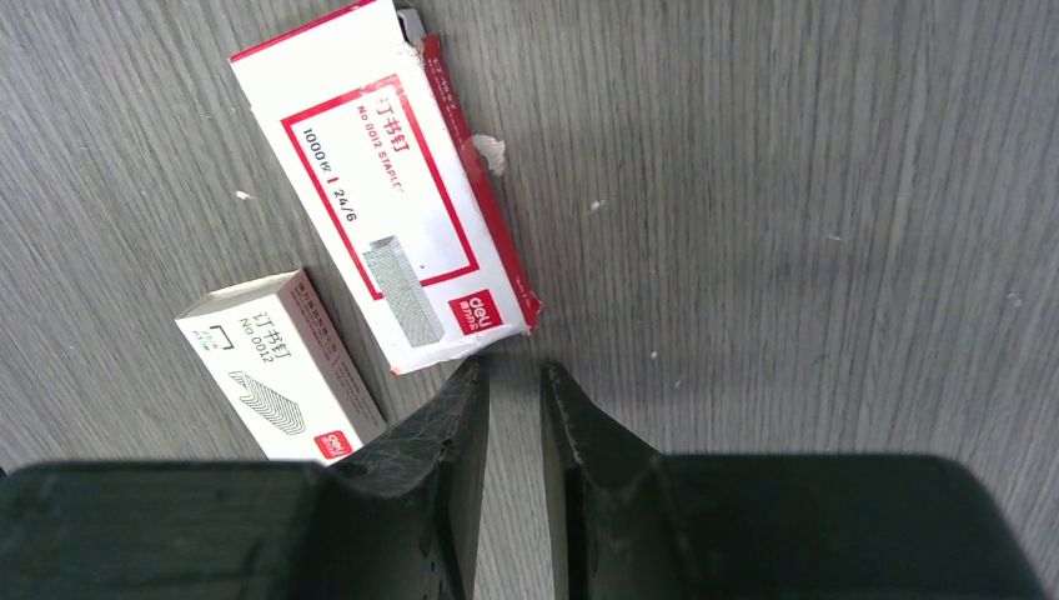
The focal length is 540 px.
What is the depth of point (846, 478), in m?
0.033
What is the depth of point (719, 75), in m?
0.111
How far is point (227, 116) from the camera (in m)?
0.123
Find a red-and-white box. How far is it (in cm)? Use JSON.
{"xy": [347, 88], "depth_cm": 10.3}
